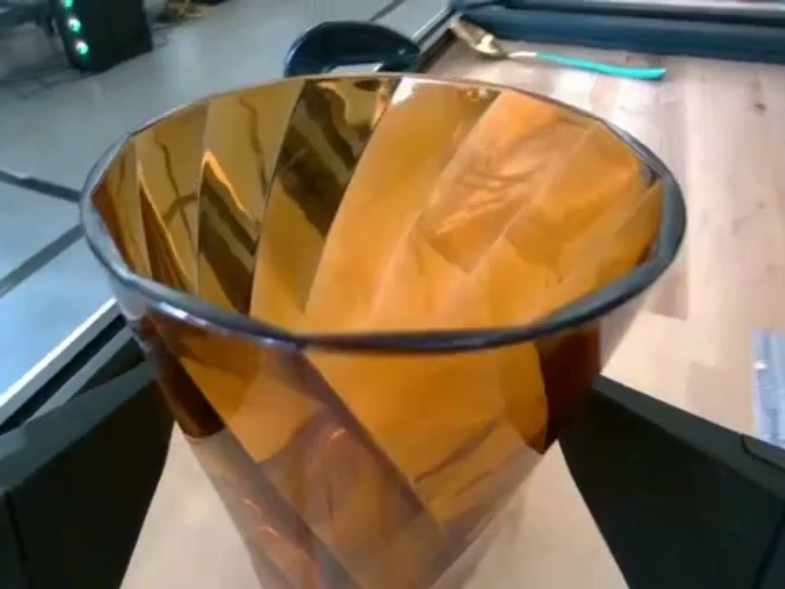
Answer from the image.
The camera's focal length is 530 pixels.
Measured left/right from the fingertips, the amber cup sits 6mm to the right.
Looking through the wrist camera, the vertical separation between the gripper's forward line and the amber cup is 20mm up.
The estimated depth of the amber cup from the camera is 146mm.
